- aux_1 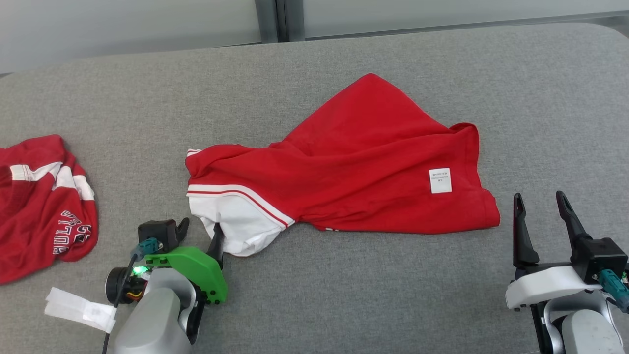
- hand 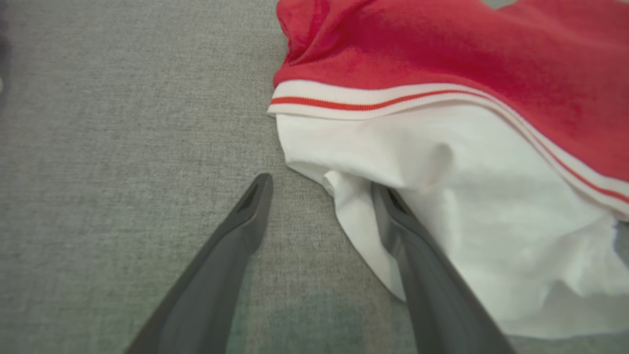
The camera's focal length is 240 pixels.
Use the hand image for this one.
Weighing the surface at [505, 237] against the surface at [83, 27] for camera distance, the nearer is the surface at [505, 237].
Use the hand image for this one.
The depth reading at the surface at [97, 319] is 7.1 cm.
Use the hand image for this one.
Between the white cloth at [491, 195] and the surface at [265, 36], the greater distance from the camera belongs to the surface at [265, 36].
